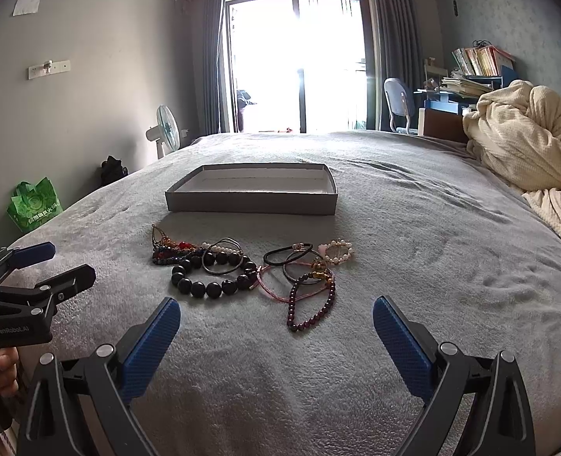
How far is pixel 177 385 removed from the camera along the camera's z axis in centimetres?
12.4

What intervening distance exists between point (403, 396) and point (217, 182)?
52.6cm

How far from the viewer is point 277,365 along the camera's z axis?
14.8 centimetres

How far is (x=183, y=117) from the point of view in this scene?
7.542 feet

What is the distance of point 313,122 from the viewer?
2.708 metres

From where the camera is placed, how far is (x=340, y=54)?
7.207ft

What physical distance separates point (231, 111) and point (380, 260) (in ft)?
9.311

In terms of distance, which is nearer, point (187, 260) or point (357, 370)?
point (357, 370)

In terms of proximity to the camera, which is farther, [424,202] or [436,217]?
[424,202]

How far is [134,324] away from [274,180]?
42.5 cm

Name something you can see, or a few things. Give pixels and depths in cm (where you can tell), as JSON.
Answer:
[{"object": "green bag", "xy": [35, 204]}, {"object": "dark purple bead bracelet", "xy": [310, 310]}, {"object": "empty shallow grey box", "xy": [251, 204], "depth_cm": 38.0}, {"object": "black bead bracelet", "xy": [211, 278]}, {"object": "bed", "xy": [433, 270], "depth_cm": 24.3}, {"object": "fan", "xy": [165, 129], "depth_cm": 168.8}]

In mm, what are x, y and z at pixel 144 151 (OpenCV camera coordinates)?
(-1184, -680, 1792)

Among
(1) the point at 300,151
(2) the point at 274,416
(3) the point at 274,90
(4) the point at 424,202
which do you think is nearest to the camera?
(2) the point at 274,416

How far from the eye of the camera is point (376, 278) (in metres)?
0.240

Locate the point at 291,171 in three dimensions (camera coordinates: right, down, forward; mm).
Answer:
(25, -129, 542)

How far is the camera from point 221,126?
256.6cm

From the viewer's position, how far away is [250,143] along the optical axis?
3.162ft

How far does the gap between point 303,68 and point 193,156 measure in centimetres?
234.9
